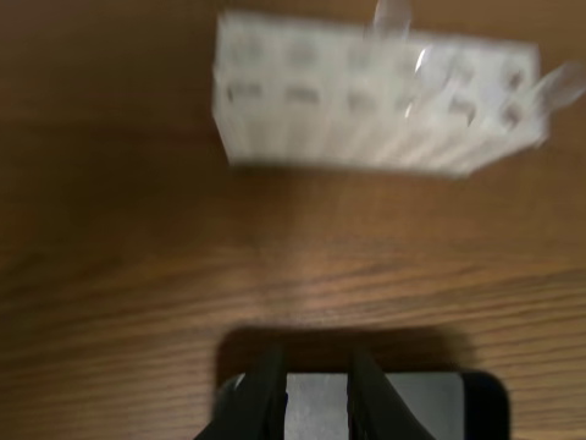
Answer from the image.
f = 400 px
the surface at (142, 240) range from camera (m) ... 0.276
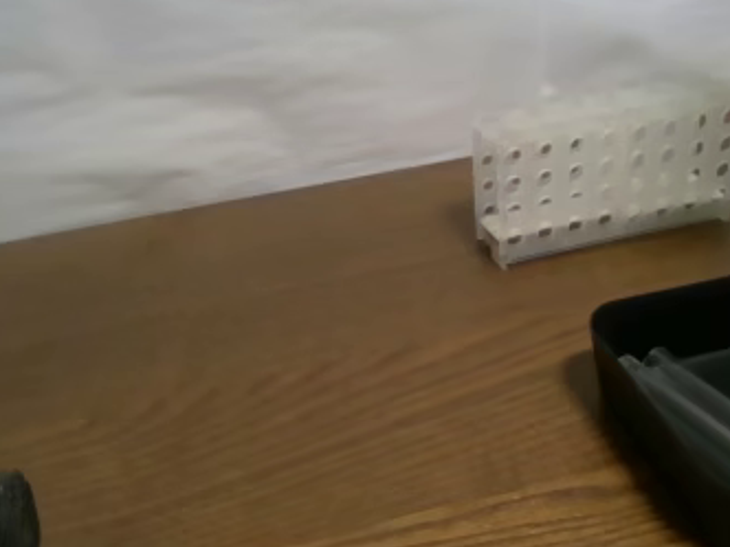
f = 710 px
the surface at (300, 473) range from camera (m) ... 0.346
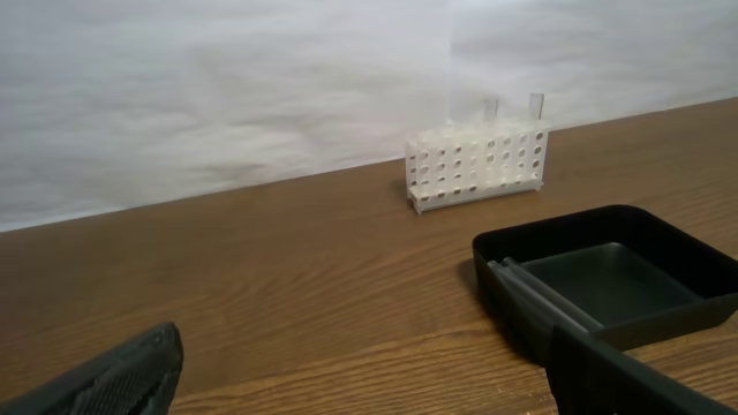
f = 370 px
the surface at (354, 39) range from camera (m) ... 0.557
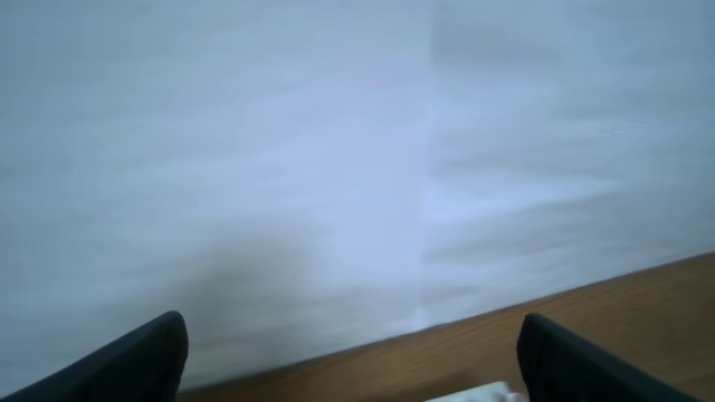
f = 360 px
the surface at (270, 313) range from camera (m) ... 0.483
